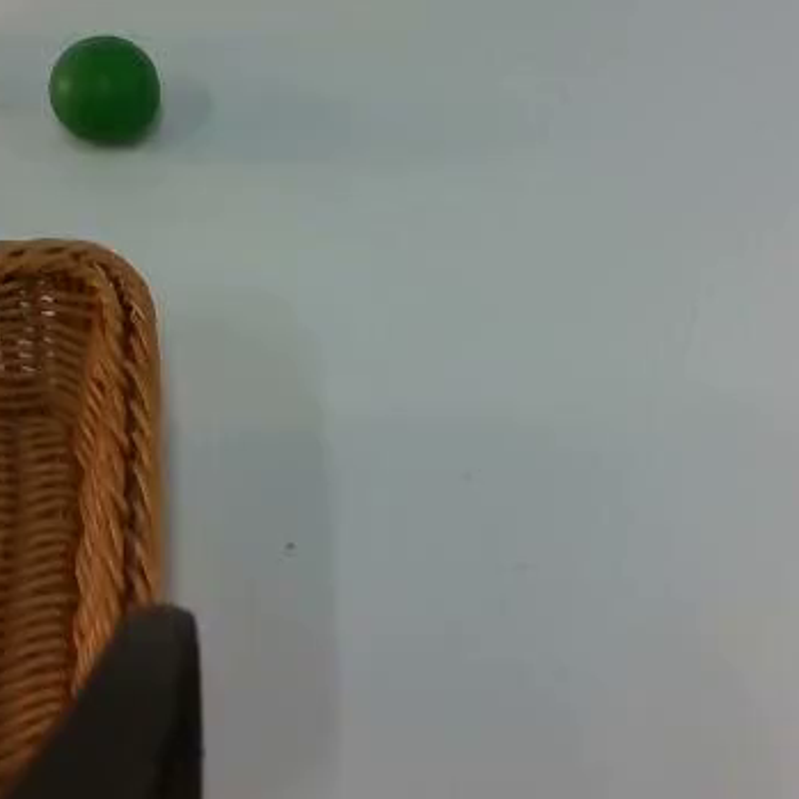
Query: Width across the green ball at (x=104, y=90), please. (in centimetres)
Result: From the image, the width of the green ball at (x=104, y=90) is estimated at 4.5 centimetres.
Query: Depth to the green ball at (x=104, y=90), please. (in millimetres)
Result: The green ball at (x=104, y=90) lies at roughly 551 millimetres from the camera.
